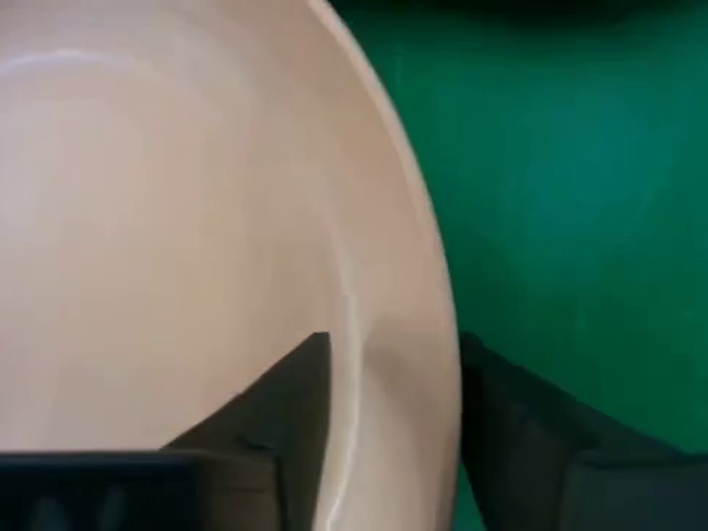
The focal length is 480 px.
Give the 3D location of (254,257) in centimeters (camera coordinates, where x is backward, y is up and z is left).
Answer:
(-11.6, 0.2, 2.4)

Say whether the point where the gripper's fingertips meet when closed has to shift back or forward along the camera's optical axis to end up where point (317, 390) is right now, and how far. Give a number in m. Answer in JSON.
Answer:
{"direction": "back", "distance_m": 0.027}

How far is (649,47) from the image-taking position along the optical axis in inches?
4.14

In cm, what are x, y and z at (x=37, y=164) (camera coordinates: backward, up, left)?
(-13.1, 2.8, 8.9)

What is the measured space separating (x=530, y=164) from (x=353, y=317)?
0.054 metres

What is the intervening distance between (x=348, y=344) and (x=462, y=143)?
0.178 ft

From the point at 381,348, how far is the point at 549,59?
0.249 ft

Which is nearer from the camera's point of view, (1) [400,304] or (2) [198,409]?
(1) [400,304]

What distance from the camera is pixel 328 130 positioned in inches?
3.92

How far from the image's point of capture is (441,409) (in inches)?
3.25

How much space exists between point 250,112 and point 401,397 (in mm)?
74

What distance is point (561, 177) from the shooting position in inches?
4.31

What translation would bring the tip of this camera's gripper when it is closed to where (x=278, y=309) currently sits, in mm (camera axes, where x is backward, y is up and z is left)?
(-4, 10, 26)

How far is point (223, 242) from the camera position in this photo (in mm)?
119

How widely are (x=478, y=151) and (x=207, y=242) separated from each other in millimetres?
70

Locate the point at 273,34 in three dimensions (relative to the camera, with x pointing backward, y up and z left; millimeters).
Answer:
(-101, 49, 17)

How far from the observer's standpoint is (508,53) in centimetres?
11.2

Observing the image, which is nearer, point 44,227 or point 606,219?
point 606,219

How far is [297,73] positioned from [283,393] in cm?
6.6

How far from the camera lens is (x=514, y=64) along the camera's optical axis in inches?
4.39

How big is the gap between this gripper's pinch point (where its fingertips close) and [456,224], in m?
0.034

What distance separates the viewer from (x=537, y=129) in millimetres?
110

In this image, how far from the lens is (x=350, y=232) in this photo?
0.102 meters

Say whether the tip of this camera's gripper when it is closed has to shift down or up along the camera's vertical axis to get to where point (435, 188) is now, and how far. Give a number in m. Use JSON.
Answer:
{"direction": "up", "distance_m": 0.039}

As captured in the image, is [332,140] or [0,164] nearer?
[332,140]
